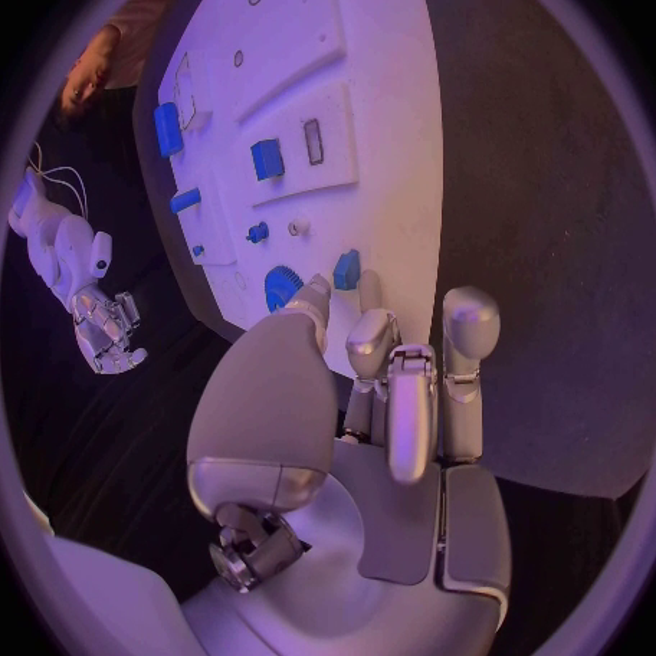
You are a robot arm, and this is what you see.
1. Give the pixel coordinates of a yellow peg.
no yellow peg visible
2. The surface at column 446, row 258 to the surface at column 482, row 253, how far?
23 mm
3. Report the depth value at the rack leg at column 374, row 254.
no rack leg visible
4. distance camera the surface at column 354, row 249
141 mm
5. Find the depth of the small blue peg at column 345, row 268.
131 mm
